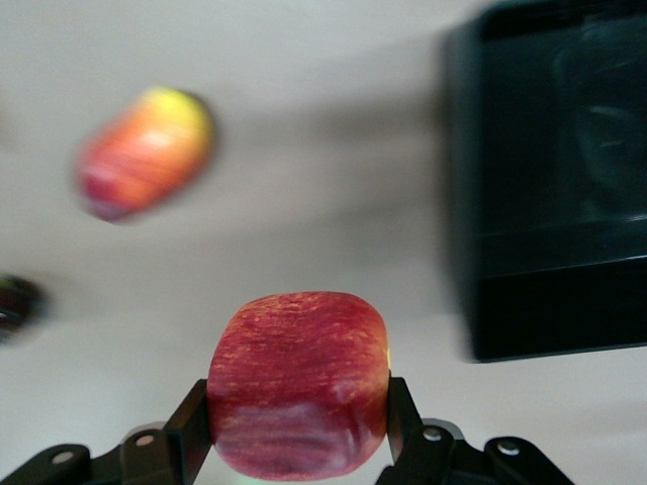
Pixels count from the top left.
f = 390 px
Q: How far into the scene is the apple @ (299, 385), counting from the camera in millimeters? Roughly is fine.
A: roughly 126 millimeters
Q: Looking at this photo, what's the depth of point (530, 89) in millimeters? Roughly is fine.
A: roughly 298 millimeters
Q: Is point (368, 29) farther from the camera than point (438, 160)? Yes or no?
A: no
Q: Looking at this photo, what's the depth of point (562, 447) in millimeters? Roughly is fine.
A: roughly 503 millimeters
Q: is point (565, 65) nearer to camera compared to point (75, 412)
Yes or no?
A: yes
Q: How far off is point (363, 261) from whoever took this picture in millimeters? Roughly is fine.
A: roughly 375 millimeters
